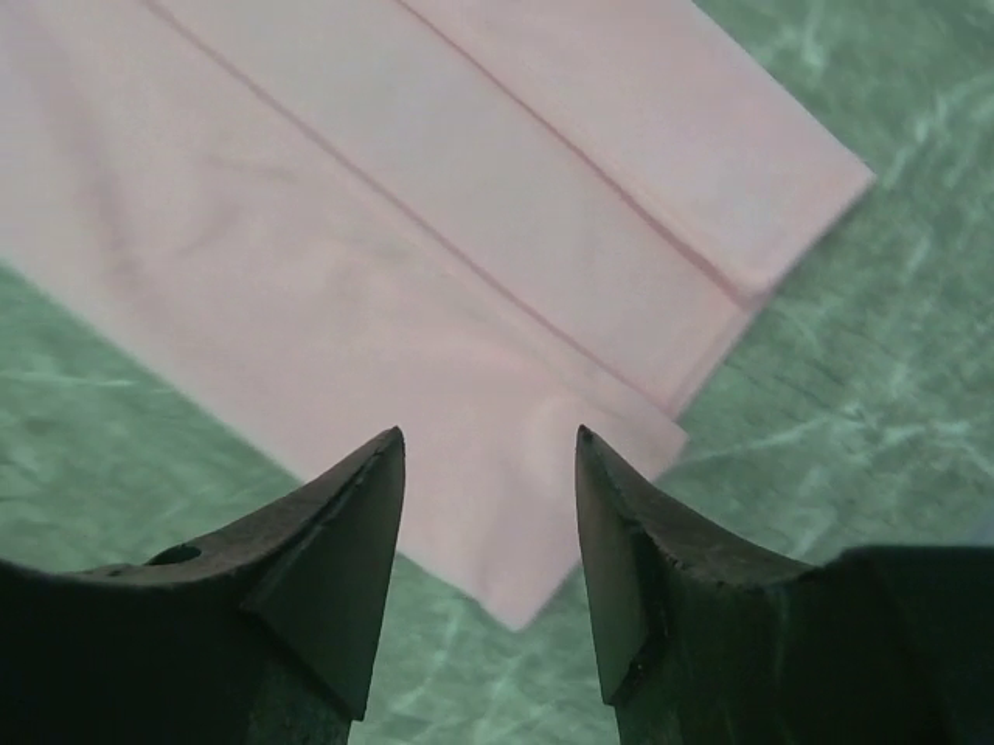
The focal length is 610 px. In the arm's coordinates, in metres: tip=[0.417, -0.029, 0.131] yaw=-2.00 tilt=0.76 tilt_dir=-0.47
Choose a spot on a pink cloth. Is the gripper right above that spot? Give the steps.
Pink cloth: pixel (350, 239)
Going straight down, the gripper lands at: (488, 380)
Offset right in the image ~ -0.059 m
Offset up in the image ~ 0.061 m
Image right, in the arm's axes = (cos(yaw), sin(yaw)) = (cos(-2.00), sin(-2.00)) = (-0.416, -0.909)
Image up, in the arm's axes = (-sin(yaw), cos(yaw)) = (0.909, -0.416)
Move = offset right * image right + offset up * image up = -0.059 * (-0.416, -0.909) + 0.061 * (0.909, -0.416) = (0.080, 0.028) m
New position = tip + move = (0.417, -0.029) + (0.080, 0.028) = (0.497, -0.001) m
Length of the move = sqrt(0.080**2 + 0.028**2) = 0.085 m
Lined up (within 0.02 m)? 0.085 >= 0.02, so no
